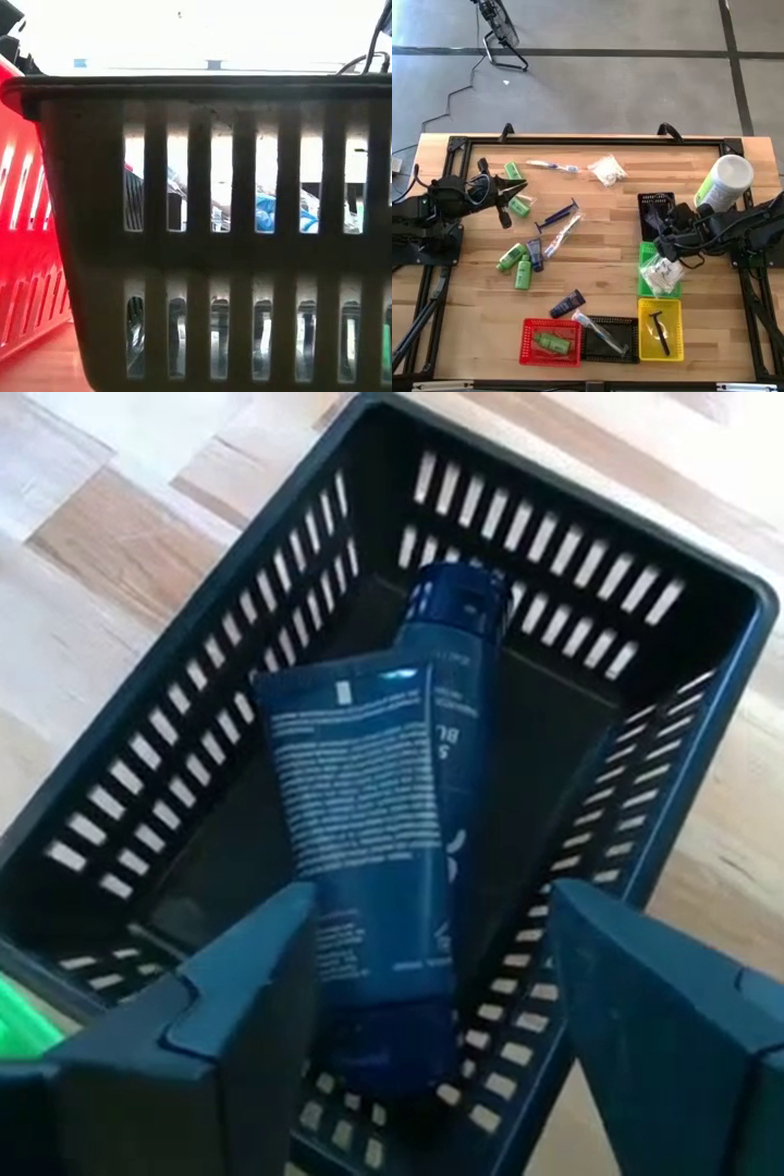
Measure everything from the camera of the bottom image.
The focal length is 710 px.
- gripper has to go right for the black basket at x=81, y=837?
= No
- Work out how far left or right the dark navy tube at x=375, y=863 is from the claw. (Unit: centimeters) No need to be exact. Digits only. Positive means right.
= -1
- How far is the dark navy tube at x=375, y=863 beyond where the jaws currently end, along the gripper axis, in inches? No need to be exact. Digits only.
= 2
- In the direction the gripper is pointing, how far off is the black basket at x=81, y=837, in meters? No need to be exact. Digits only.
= 0.04
